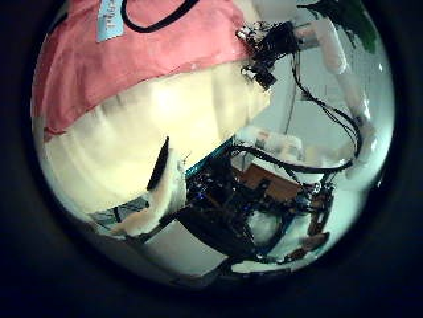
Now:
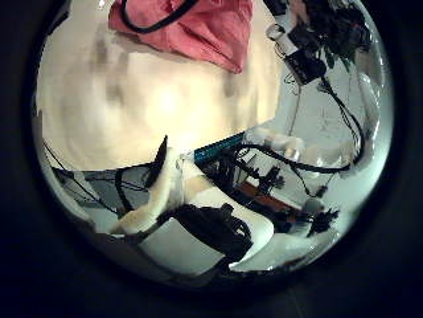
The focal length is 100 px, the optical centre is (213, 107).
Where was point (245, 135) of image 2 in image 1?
[235, 137]
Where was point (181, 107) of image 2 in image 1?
[130, 158]
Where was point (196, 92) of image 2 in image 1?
[137, 137]
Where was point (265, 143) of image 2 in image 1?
[256, 145]
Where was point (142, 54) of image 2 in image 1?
[72, 129]
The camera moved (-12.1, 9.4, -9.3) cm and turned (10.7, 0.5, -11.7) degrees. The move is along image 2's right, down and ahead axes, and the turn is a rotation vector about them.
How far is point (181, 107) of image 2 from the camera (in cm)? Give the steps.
In image 1: (130, 158)
Lens distortion: too large to triangulate
Depth ≈ 22.6 cm
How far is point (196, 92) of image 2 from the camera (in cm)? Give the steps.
In image 1: (137, 137)
Lens distortion: too large to triangulate
Depth ≈ 24.3 cm
